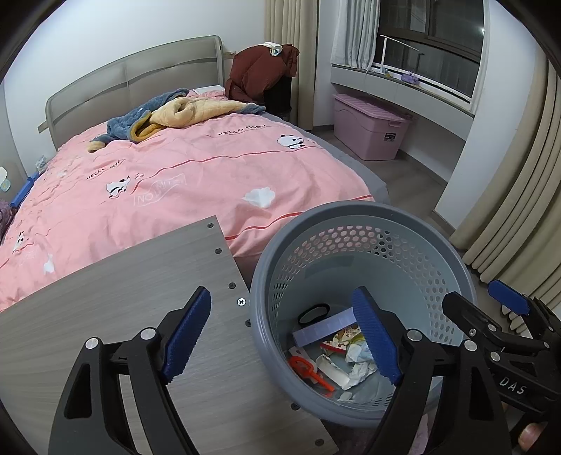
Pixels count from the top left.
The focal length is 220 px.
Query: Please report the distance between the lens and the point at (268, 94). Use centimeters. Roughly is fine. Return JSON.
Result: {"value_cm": 124}
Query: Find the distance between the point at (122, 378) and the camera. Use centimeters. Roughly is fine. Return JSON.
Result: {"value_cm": 14}
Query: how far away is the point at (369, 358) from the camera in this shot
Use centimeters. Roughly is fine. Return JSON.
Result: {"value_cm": 31}
